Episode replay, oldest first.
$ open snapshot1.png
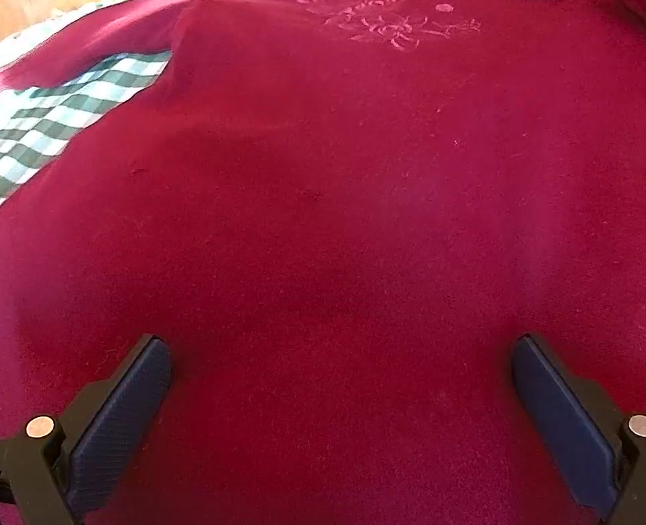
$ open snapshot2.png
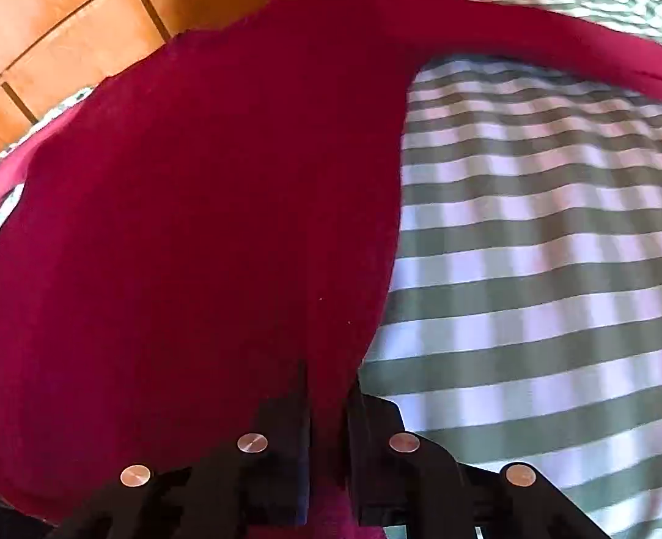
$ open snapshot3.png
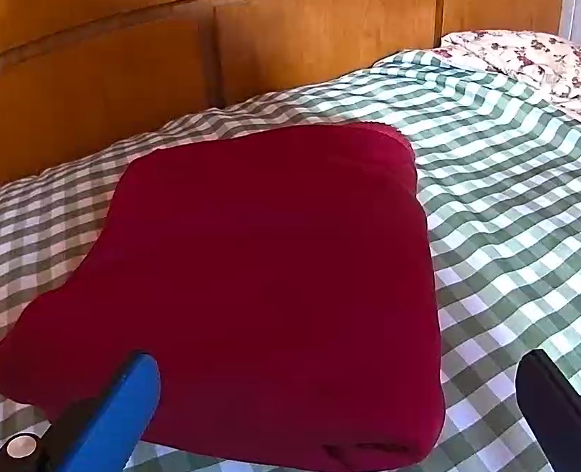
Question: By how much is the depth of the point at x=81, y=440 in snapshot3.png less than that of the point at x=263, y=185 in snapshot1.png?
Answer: 6.2 cm.

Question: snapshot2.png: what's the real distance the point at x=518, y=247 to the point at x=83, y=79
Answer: 72.0 cm.

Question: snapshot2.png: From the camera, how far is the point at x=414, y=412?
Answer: 12.9 cm.

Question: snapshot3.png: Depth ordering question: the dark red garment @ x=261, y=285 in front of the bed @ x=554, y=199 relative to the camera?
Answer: Yes.

